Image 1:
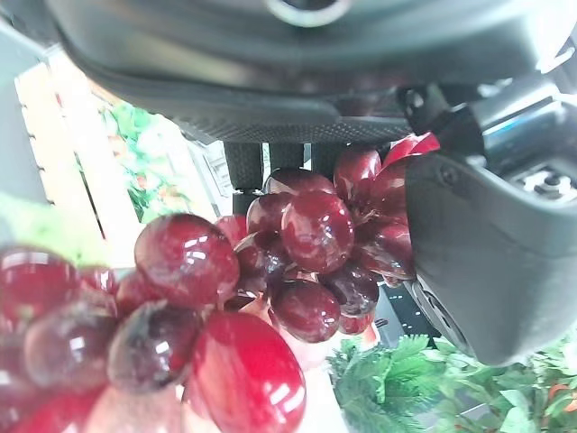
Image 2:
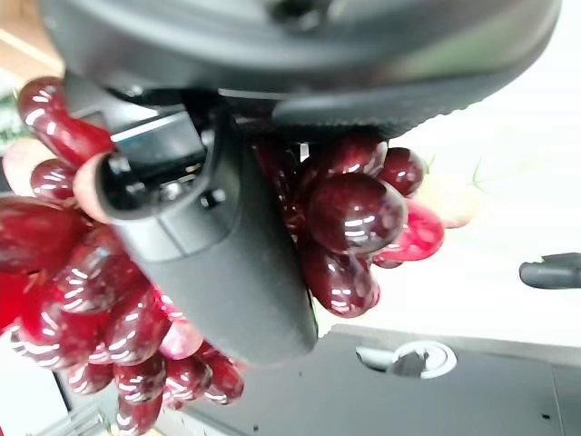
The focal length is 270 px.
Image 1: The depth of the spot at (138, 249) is 86 millimeters.
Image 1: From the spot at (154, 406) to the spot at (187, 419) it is 10 millimeters.
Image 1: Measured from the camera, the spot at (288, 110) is 56 millimeters away.
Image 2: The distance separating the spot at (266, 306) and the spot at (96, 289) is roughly 54 millimeters.
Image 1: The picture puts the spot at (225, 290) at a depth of 87 millimeters.
